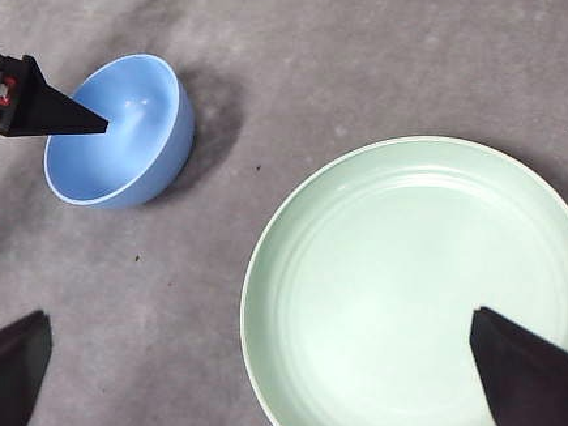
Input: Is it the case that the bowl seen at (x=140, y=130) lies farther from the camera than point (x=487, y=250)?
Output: yes
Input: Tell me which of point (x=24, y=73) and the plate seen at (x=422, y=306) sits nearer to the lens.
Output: The plate seen at (x=422, y=306).
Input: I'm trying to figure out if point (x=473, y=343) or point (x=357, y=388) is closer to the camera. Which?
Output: Point (x=473, y=343), I think.
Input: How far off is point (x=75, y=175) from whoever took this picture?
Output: Maybe 48cm.
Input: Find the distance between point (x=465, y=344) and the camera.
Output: Estimated at 33cm.
